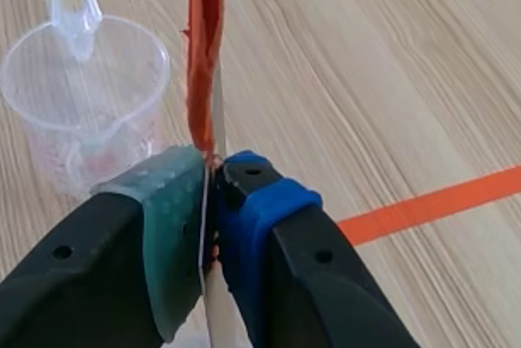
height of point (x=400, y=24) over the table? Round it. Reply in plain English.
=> Its height is 0 cm.
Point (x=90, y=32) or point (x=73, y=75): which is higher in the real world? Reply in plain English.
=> Point (x=90, y=32) is higher.
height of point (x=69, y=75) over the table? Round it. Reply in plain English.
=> It's 5 cm up.
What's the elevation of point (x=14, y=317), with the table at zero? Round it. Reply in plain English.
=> Its height is 29 cm.
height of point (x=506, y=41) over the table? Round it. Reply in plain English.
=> It's 0 cm up.
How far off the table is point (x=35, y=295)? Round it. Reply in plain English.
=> Its height is 29 cm.
